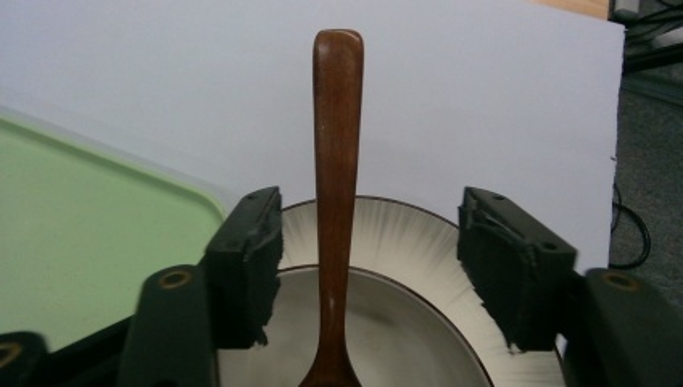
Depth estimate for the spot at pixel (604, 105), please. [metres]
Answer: 0.241 m.
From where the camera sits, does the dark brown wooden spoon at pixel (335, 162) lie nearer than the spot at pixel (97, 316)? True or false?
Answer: True.
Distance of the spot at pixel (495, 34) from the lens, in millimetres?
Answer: 262 mm.
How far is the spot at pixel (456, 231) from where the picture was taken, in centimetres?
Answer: 17.4 cm.
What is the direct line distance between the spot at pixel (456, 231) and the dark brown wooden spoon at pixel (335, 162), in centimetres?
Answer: 10.6 cm.
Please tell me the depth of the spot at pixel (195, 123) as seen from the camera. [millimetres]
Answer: 229 mm.
